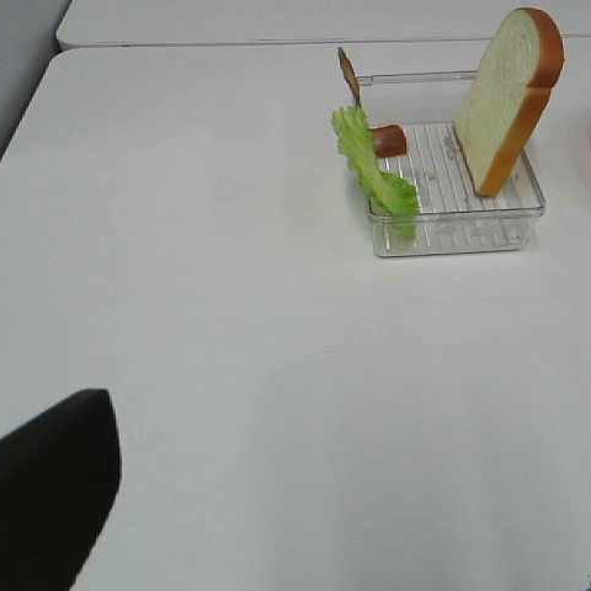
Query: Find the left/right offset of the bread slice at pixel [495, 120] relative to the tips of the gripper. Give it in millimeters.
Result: right 113
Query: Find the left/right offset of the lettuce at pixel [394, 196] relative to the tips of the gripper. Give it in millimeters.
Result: right 31
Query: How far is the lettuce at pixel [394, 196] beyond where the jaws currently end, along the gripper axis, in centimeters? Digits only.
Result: 35.2
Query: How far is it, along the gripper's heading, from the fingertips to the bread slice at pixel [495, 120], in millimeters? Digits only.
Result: 395
